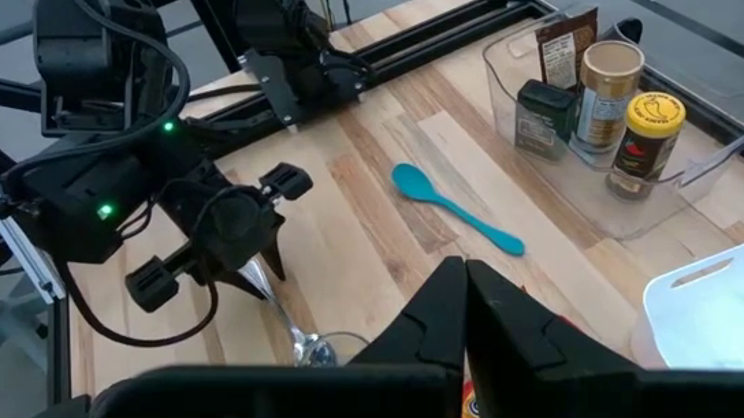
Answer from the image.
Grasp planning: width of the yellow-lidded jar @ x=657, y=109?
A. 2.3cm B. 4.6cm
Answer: B. 4.6cm
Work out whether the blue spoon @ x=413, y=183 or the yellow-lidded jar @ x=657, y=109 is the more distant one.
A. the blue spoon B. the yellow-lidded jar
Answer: A. the blue spoon
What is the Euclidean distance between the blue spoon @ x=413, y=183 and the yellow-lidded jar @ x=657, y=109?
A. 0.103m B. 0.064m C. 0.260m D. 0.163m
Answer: C. 0.260m
